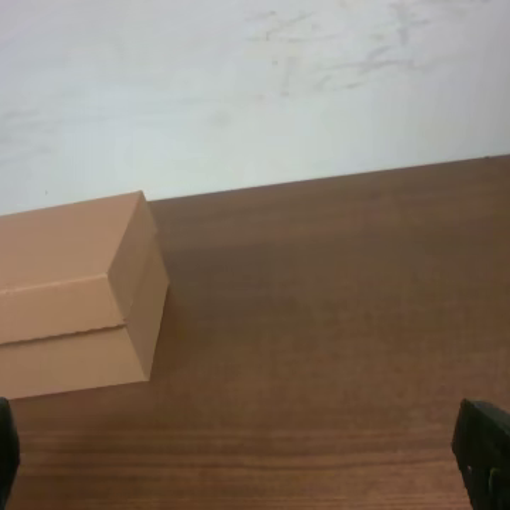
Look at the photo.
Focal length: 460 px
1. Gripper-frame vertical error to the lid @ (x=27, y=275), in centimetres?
Down 7.0 cm.
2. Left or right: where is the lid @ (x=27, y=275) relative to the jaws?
Left.
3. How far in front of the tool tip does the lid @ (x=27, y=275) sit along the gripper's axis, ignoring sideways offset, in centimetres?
20.1 cm.
